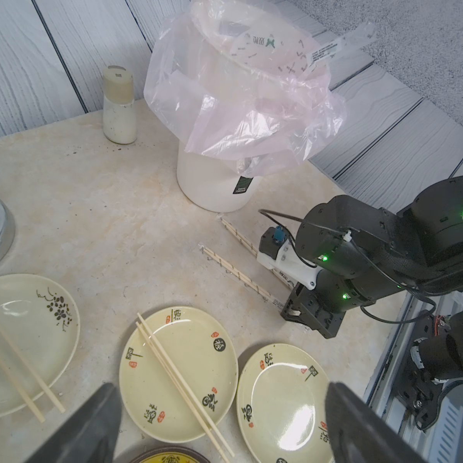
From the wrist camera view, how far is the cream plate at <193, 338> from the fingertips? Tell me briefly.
The gap is 275 millimetres.
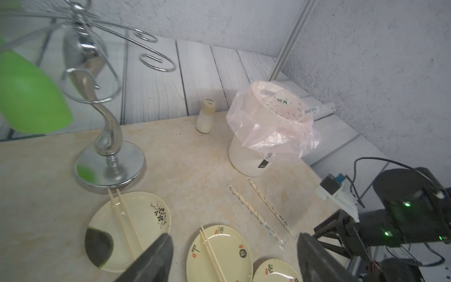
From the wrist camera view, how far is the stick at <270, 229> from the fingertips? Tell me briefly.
The gap is 405 millimetres.
